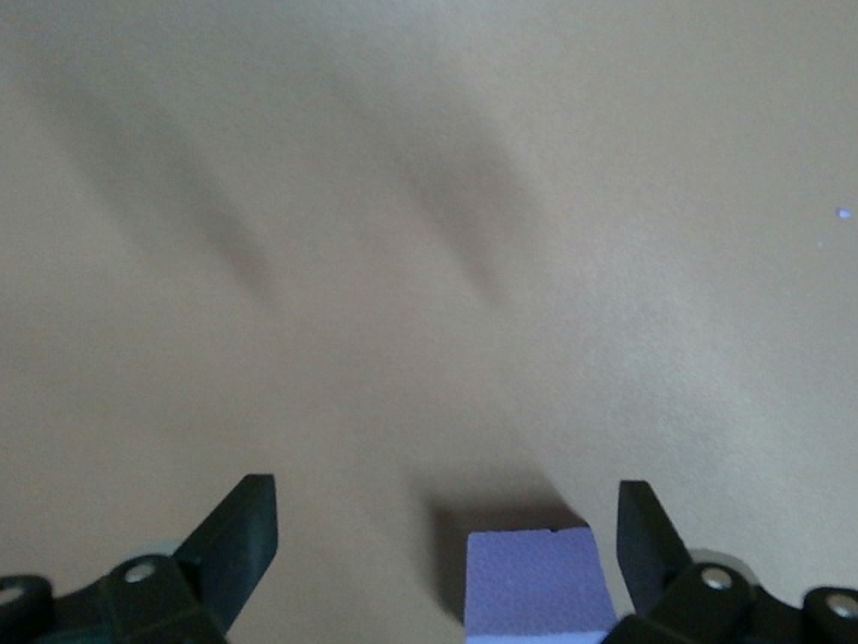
the purple block ahead of fingertips along the approach axis (cm): 7.0
required lateral move for the purple block: right
